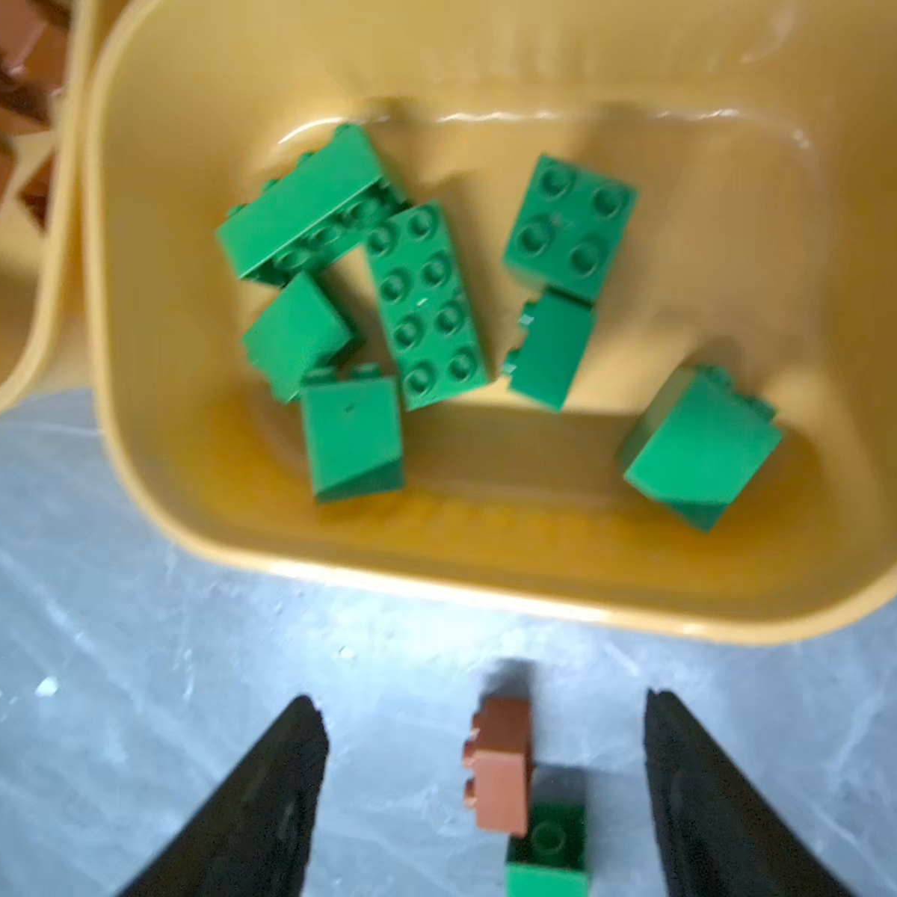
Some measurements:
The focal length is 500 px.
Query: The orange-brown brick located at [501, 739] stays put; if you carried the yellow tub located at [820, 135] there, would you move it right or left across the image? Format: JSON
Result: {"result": "left"}
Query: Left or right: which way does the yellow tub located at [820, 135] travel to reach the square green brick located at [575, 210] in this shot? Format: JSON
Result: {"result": "left"}
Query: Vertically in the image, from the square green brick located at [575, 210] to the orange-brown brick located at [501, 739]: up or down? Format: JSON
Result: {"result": "down"}
